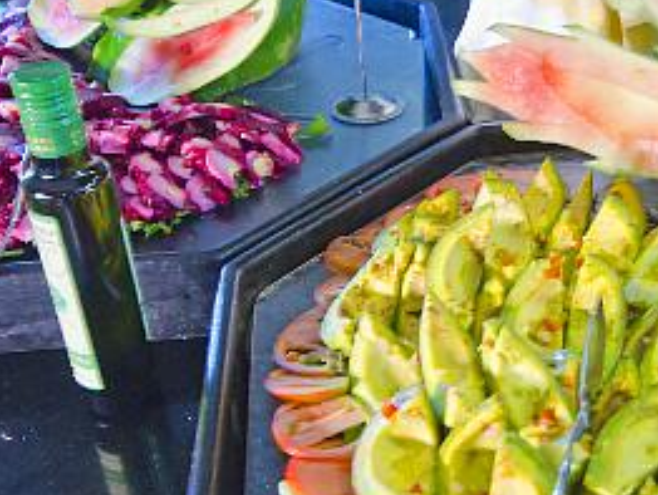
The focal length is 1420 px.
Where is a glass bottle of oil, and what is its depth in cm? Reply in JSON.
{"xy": [81, 242], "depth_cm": 82.1}
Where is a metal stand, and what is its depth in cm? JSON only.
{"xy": [362, 96], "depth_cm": 127.4}
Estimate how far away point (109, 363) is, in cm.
88.1
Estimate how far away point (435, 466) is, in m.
0.736
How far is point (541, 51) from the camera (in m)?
0.953
